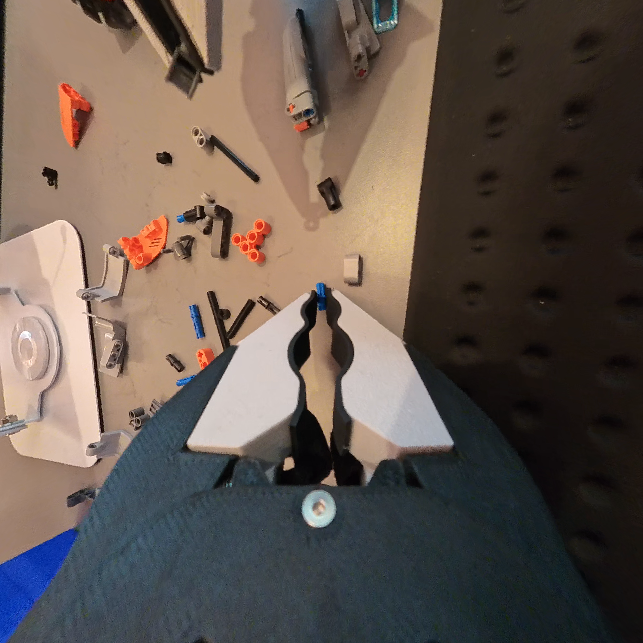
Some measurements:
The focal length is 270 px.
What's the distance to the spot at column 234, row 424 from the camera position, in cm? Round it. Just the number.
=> 7
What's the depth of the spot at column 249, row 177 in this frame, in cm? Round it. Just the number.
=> 17
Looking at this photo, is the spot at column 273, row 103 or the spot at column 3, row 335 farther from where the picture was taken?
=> spot at column 3, row 335
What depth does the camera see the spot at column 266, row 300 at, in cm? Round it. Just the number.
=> 17
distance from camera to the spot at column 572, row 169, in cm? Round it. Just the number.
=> 10
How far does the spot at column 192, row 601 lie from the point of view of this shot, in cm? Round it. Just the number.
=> 4
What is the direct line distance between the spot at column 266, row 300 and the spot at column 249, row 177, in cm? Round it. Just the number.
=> 8
